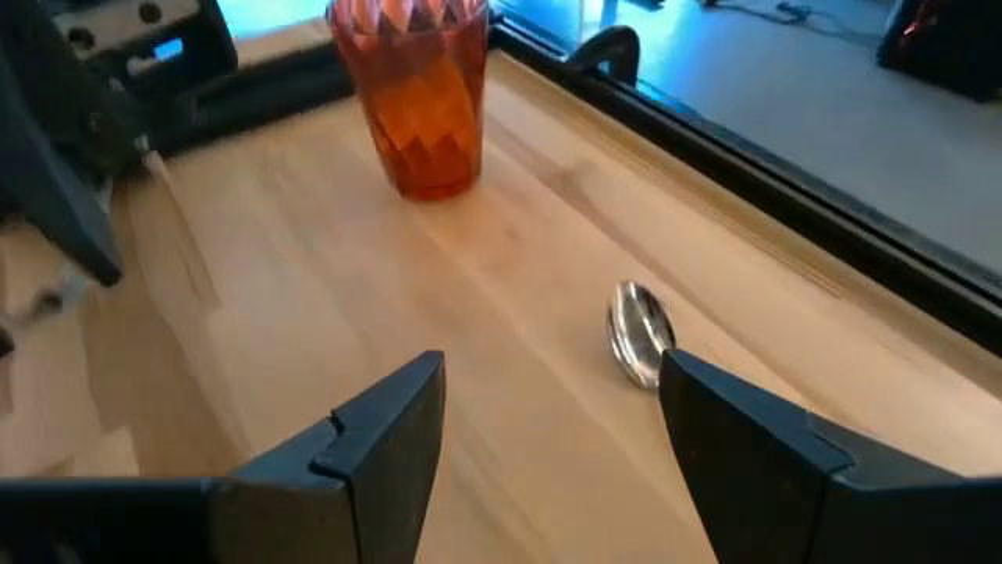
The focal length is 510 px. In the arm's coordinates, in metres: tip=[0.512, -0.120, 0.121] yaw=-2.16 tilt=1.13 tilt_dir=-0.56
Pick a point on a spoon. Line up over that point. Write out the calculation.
Spoon: pixel (642, 334)
Going straight down, the gripper lands at: (554, 551)
Gap right in the image ≈ 0.048 m
Gap up in the image ≈ 0.095 m
Image right, in the arm's axes = (cos(yaw), sin(yaw)) = (cos(-2.16), sin(-2.16)) = (-0.556, -0.831)
Image up, in the arm's axes = (-sin(yaw), cos(yaw)) = (0.831, -0.556)
Move = gap right × image right + gap up × image up = 0.048 × (-0.556, -0.831) + 0.095 × (0.831, -0.556) = (0.052, -0.093) m
Goal = tip + move = (0.512, -0.120) + (0.052, -0.093) = (0.564, -0.213) m
Distance to move = √(0.052² + (-0.093)²) = 0.107 m
Lined up to begin with (within 0.02 m)? 0.107 ≥ 0.02, so no
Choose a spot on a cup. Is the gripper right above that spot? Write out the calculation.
Cup: pixel (412, 41)
Going straight down, the gripper lands at: (554, 551)
Gap right in the image ≈ -0.064 m
Gap up in the image ≈ 0.212 m
Image right, in the arm's axes = (cos(yaw), sin(yaw)) = (cos(-2.16), sin(-2.16)) = (-0.556, -0.831)
Image up, in the arm's axes = (-sin(yaw), cos(yaw)) = (0.831, -0.556)
Move = gap right × image right + gap up × image up = -0.064 × (-0.556, -0.831) + 0.212 × (0.831, -0.556) = (0.212, -0.065) m
Goal = tip + move = (0.512, -0.120) + (0.212, -0.065) = (0.724, -0.185) m
Distance to move = √(0.212² + (-0.065)²) = 0.222 m
Lined up (within 0.02 m)? 0.222 ≥ 0.02, so no
